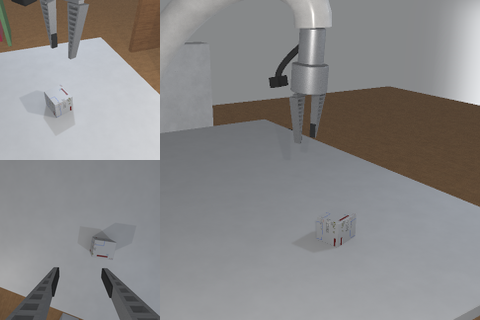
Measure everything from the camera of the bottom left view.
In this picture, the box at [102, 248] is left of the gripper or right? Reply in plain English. To center on the box at [102, 248], the arm must translate right.
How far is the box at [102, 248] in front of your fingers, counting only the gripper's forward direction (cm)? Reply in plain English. Projected onto the approach axis, the distance from the fingertips to the box at [102, 248] comes to 20.8cm.
